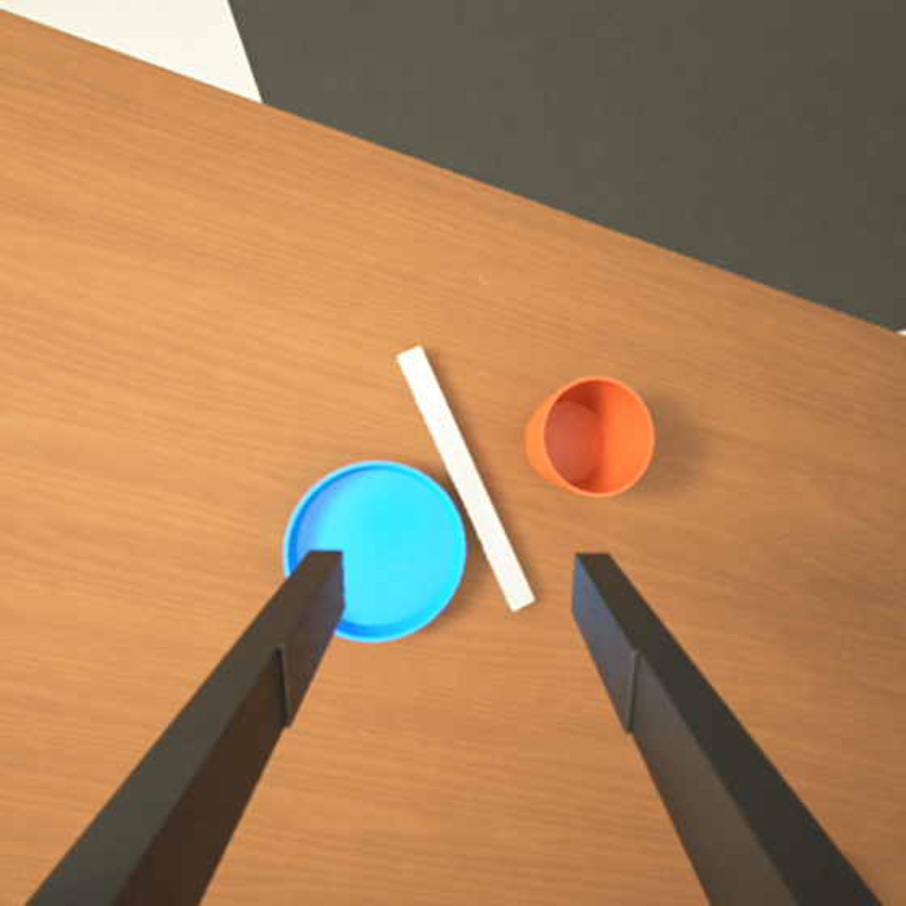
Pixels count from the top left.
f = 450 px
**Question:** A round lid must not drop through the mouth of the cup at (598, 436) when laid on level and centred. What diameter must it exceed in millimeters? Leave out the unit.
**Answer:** 62

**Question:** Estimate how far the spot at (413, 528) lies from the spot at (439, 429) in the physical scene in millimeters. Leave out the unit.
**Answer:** 61

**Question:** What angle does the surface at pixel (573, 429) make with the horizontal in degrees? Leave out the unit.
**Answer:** 0

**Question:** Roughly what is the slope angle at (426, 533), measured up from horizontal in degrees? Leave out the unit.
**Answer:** 0

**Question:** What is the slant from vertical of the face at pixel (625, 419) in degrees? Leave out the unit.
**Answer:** 7

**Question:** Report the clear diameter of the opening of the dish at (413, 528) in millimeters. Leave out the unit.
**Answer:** 97

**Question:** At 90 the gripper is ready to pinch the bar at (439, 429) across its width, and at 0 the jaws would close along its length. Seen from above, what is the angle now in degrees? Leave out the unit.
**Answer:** 65

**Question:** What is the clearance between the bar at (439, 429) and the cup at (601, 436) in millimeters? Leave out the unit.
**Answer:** 34

